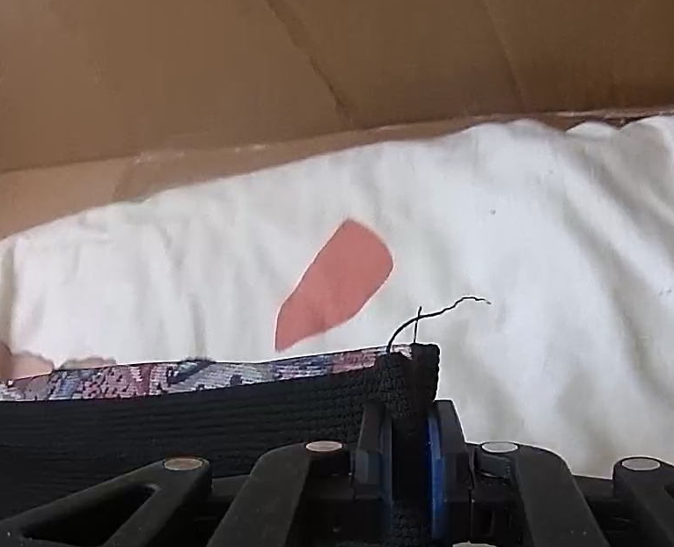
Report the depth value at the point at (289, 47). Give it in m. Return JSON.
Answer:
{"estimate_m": 0.392}
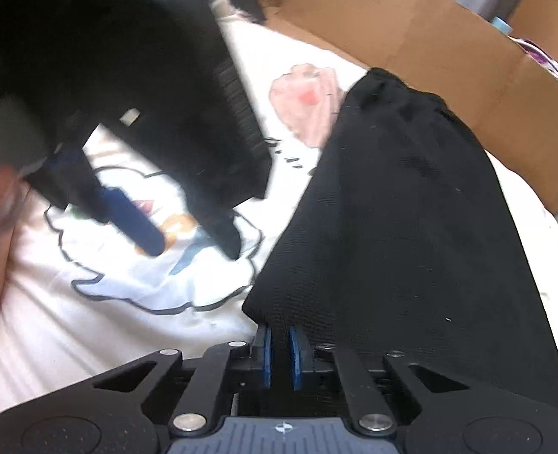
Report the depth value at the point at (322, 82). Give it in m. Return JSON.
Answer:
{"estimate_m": 0.425}
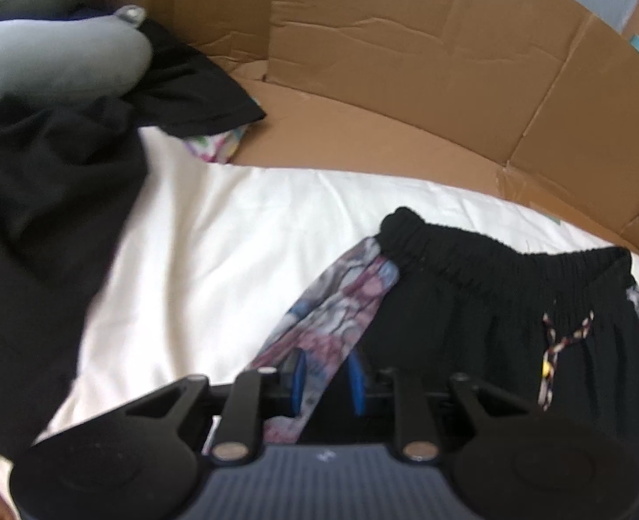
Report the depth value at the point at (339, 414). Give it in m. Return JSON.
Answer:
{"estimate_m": 0.154}
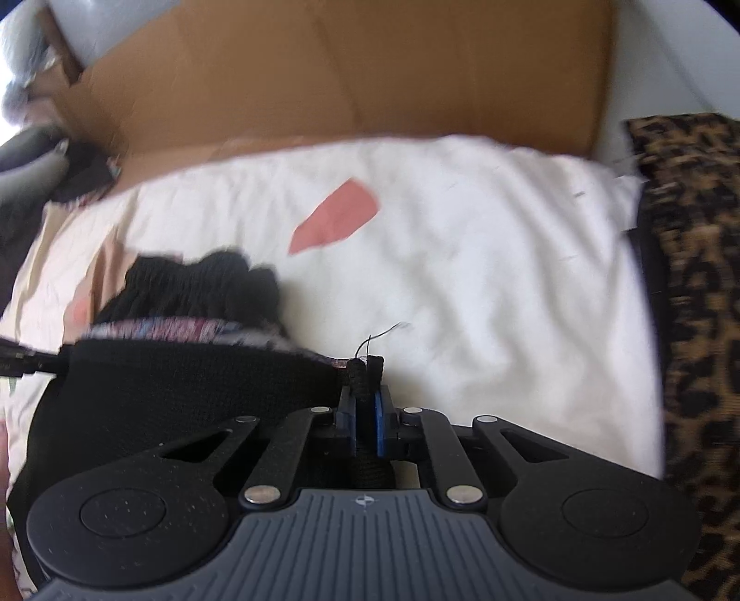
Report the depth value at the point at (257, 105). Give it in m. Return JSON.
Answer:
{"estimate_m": 0.337}
